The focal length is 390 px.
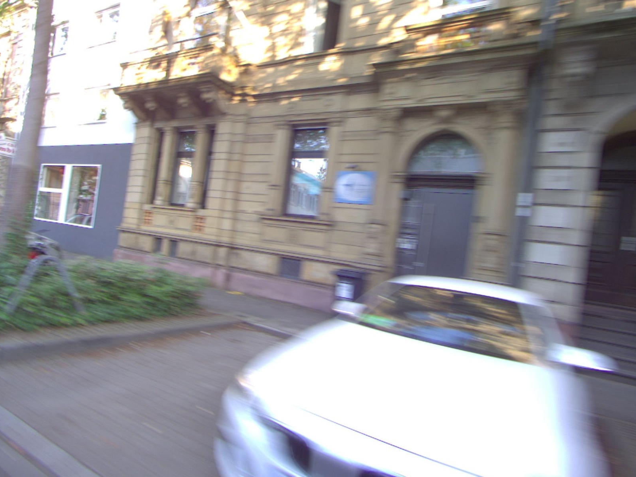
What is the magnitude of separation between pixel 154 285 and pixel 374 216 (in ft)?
14.5

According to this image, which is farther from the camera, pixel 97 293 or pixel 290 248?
pixel 290 248

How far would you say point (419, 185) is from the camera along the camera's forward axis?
821cm

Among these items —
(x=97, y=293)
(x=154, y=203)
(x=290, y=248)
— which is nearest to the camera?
(x=97, y=293)

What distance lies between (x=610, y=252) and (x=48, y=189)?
18.4 meters

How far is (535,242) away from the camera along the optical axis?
6.79 metres

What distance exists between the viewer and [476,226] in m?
7.44

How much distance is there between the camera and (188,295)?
21.9 ft

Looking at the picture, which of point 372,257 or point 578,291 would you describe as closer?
point 578,291

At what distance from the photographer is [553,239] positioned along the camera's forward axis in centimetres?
663

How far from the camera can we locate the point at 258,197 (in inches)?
397

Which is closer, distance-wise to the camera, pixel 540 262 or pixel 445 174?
pixel 540 262

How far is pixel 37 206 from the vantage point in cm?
487

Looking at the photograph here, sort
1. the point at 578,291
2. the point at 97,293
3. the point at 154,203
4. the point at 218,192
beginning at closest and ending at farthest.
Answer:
the point at 97,293 → the point at 578,291 → the point at 218,192 → the point at 154,203

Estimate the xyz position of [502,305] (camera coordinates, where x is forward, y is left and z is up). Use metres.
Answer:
(3.14, -1.46, -0.51)

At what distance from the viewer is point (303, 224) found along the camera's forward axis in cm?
926

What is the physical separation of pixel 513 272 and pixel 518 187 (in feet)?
4.89

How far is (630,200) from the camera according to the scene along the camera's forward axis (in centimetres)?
752

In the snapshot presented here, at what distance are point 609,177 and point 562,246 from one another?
2236 millimetres

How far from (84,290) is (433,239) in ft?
20.5

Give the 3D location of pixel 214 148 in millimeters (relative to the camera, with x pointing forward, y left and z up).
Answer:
(11336, 3004, 2493)

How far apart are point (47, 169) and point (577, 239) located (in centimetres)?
1805

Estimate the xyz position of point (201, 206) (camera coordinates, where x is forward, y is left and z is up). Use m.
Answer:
(11.19, 3.34, 0.87)
